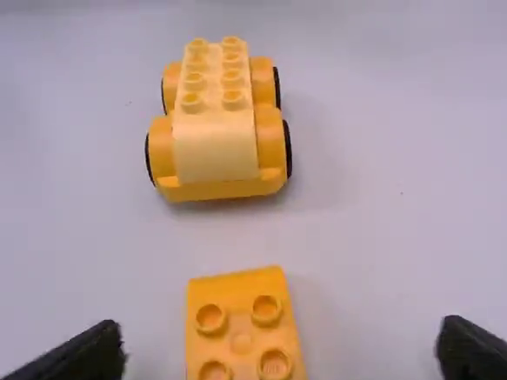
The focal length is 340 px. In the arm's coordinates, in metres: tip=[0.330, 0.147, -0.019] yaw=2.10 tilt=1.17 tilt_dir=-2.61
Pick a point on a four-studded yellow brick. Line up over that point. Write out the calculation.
Four-studded yellow brick: at (248, 349)
Spot straight below the gripper: (281, 338)
Error right in the picture ≈ -0.010 m
Error up in the picture ≈ -0.003 m
Picture right, in the arm's axes = (cos(yaw), sin(yaw)) = (cos(2.10), sin(2.10)) = (-0.505, 0.863)
Picture up, in the arm's axes = (-sin(yaw), cos(yaw)) = (-0.863, -0.505)
Move = error right × picture right + error up × picture up = -0.010 × (-0.505, 0.863) + (-0.003) × (-0.863, -0.505) = (0.008, -0.007) m
New position = tip + move = (0.330, 0.147) + (0.008, -0.007) = (0.338, 0.140) m
Length of the move = √(0.008² + (-0.007)²) = 0.011 m
Lined up before moving (within 0.02 m)? 0.011 < 0.02, so yes
